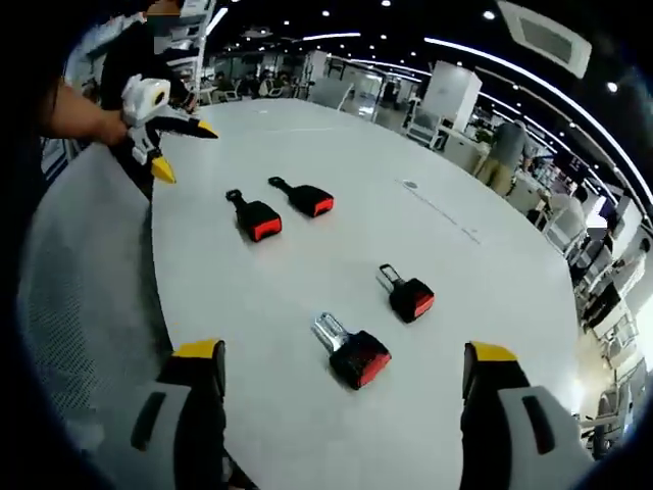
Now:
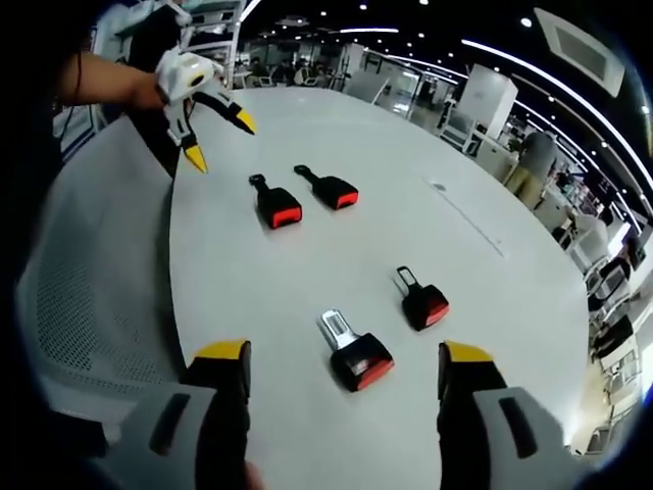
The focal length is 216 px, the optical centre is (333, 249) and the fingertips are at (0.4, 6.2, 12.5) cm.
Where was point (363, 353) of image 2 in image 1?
[360, 351]
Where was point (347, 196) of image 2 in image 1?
[323, 203]
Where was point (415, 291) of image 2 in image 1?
[399, 286]
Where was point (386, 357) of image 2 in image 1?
[382, 352]
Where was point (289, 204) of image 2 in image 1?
[268, 216]
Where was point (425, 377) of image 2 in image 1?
[423, 367]
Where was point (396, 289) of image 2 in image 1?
[381, 286]
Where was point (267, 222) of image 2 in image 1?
[249, 235]
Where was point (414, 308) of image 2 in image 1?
[401, 302]
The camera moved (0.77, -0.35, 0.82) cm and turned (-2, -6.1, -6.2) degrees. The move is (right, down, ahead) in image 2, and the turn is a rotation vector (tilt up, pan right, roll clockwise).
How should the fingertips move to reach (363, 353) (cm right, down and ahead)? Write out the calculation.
Same point in image 1: (360, 351)
Lens distortion: small
With the camera's turn undone = (360, 351) rotated by (2, 6.1, 6.2) degrees = (372, 347)
Shift in x = 372 - 363 = 9 px, too small to triangulate
Depth by eye ≈ 18.8 cm
Right of the camera ≈ 2.8 cm
Down from the camera ≈ 9.9 cm
Offset = (right, down, depth) - fingertips = (2.8, 9.9, 18.8) - (0.4, 6.2, 12.5) = (2.4, 3.7, 6.3) cm
Between the fingers? no
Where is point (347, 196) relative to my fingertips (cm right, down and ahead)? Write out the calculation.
Same point in image 1: (323, 203)
Lens distortion: small
With the camera's turn undone = (323, 203) rotated by (2, 6.1, 6.2) degrees = (351, 195)
Shift in x = 351 - 347 = 4 px, too small to triangulate
Depth by eye ≈ 34.5 cm
Right of the camera ≈ 2.2 cm
Down from the camera ≈ -8.7 cm
Offset = (right, down, depth) - fingertips = (2.2, -8.7, 34.5) - (0.4, 6.2, 12.5) = (1.8, -14.9, 22.0) cm
Between the fingers? no
